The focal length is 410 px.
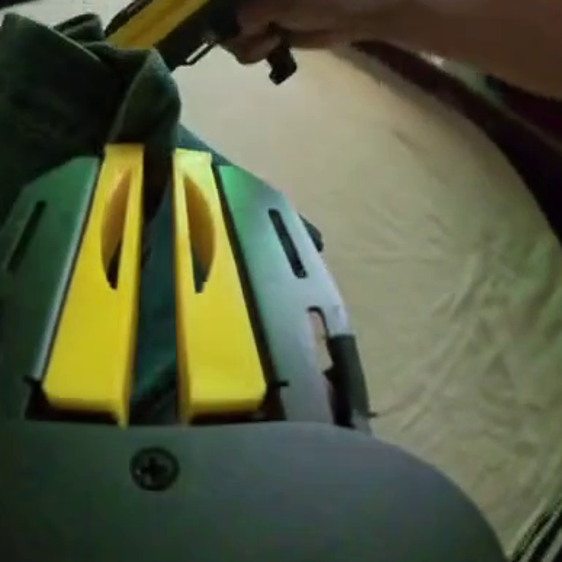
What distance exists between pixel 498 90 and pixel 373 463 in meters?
0.810

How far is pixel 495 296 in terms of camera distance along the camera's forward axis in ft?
1.791

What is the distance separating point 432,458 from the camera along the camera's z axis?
1.406ft

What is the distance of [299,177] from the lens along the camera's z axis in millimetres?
550

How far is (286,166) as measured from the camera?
1.818ft

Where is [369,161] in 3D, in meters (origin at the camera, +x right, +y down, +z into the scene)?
(0.137, -0.169, 0.598)

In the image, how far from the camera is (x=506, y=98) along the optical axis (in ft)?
2.200

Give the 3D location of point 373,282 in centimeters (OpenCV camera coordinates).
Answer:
(11.3, 0.5, 50.7)

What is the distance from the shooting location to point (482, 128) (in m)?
0.713

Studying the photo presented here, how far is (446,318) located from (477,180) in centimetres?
26.6

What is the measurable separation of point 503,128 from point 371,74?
270mm

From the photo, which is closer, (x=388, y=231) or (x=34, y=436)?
(x=34, y=436)

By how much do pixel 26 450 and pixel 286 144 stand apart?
570mm

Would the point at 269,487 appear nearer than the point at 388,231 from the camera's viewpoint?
Yes

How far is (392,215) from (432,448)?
0.974ft

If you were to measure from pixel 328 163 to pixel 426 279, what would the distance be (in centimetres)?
20.9

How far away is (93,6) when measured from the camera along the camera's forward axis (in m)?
0.626

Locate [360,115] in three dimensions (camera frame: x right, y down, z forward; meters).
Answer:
(0.143, -0.262, 0.645)

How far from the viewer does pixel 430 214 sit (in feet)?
1.907

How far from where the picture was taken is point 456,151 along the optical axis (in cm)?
66.4

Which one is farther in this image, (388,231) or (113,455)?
(388,231)
